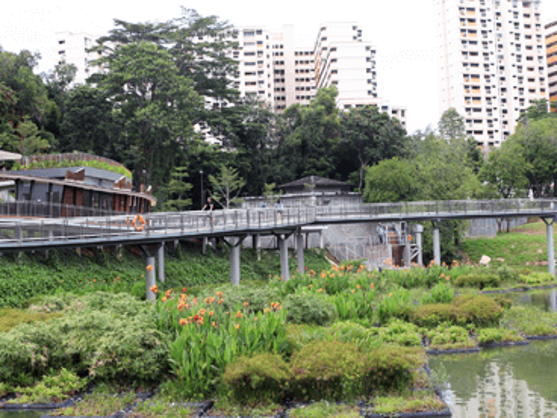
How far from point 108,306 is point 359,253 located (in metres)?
35.2

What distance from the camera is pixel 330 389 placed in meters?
12.0

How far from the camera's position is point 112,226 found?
26.9m

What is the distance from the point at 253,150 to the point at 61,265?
44889 millimetres

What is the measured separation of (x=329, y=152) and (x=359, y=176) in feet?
15.8

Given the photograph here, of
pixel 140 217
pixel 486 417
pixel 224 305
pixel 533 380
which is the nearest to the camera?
pixel 486 417

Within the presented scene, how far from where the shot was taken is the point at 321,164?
7204 cm

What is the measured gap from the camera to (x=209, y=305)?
1598cm

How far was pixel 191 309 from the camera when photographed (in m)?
14.5

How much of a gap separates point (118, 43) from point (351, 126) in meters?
26.6

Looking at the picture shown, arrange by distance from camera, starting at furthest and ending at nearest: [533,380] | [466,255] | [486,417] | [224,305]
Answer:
[466,255] > [224,305] > [533,380] > [486,417]

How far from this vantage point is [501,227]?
6519cm

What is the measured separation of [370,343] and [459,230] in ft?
140

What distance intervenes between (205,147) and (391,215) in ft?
80.1

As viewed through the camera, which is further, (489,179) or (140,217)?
(489,179)

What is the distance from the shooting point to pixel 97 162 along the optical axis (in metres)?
44.3

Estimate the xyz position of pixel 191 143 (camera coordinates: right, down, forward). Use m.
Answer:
(-7.94, -6.01, 58.61)

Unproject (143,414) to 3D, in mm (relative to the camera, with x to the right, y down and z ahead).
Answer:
(-2367, 3584, 11177)

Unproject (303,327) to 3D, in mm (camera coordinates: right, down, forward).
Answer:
(659, 3133, 16871)

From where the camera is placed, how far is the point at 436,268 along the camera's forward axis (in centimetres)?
3265

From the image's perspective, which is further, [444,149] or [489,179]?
[489,179]

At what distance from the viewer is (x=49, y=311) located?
2135 cm

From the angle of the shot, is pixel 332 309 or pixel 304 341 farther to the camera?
pixel 332 309
